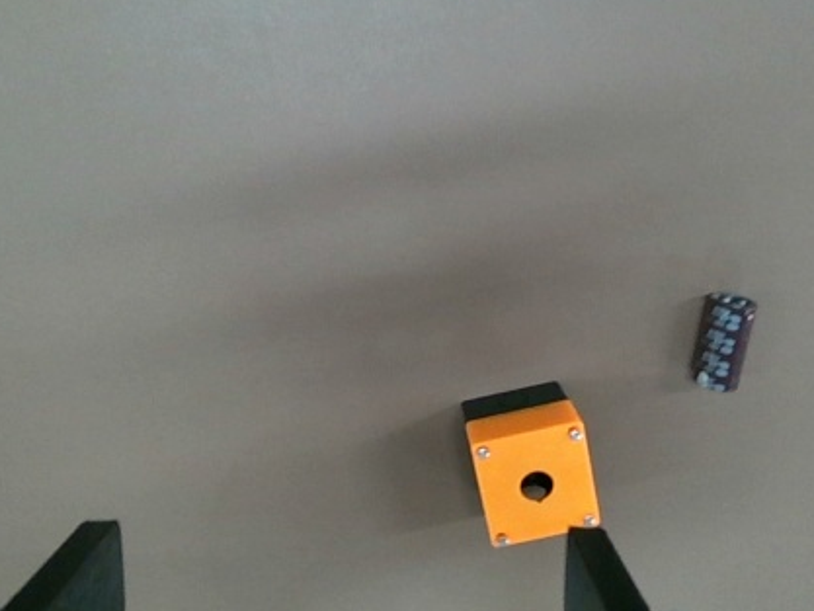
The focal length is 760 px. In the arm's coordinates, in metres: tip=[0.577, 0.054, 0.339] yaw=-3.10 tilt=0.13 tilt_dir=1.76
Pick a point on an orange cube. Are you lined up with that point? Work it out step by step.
Orange cube: pixel (531, 473)
Spot straight below the gripper: (369, 236)
Offset right in the picture ~ 0.105 m
Offset up in the picture ~ -0.152 m
Picture right, in the arm's axes = (cos(yaw), sin(yaw)) = (cos(-3.10), sin(-3.10)) = (-0.999, -0.042)
Picture up, in the arm's axes = (-sin(yaw), cos(yaw)) = (0.042, -0.999)
Move = offset right * picture right + offset up * picture up = 0.105 * (-0.999, -0.042) + (-0.152) * (0.042, -0.999) = (-0.111, 0.147) m
Goal = tip + move = (0.577, 0.054) + (-0.111, 0.147) = (0.466, 0.201) m
Distance to move = sqrt((-0.111)**2 + 0.147**2) = 0.184 m
Lined up (within 0.02 m)? 0.184 >= 0.02, so no
